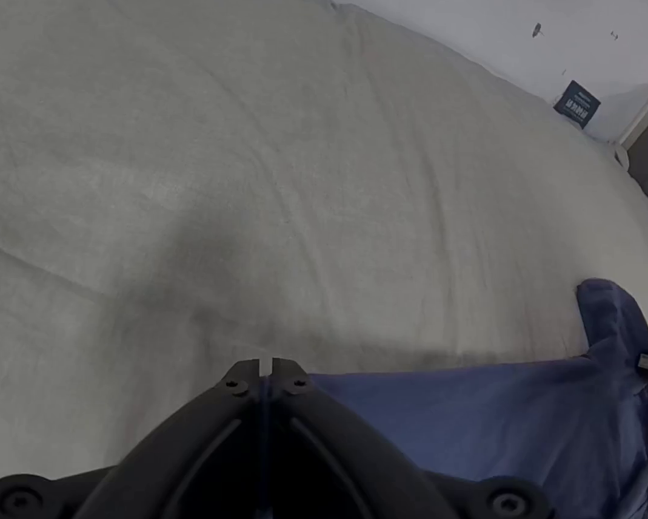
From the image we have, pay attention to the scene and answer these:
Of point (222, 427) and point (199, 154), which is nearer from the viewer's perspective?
point (222, 427)

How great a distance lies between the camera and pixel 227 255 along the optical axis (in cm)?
23.5

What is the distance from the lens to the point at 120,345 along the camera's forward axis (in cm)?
17.9

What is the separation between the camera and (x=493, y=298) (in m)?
0.320

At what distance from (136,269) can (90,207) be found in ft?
0.205

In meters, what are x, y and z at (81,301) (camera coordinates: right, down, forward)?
(-0.148, 0.031, 0.179)

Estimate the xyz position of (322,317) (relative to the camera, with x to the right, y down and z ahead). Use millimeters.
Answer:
(-1, 40, 241)

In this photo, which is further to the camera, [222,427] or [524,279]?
[524,279]

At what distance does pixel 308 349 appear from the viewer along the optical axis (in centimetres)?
22.6

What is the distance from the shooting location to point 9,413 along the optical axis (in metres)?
0.129

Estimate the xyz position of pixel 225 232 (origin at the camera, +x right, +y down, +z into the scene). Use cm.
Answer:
(-7.1, -1.9, 24.3)

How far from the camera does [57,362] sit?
15.7 cm

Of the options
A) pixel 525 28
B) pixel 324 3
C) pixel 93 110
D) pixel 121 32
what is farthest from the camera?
pixel 525 28

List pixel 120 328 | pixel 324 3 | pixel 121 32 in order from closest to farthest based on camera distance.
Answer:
pixel 120 328
pixel 121 32
pixel 324 3

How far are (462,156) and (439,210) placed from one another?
0.138 metres

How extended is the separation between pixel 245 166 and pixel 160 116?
0.097 meters

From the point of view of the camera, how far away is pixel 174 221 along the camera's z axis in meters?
0.231

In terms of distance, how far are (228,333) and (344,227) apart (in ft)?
0.429

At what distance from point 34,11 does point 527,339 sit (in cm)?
76.6

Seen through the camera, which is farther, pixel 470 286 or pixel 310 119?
pixel 310 119

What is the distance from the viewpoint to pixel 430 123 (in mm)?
448

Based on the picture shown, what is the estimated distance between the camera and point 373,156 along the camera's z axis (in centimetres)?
35.3

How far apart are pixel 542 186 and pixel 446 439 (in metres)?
0.463
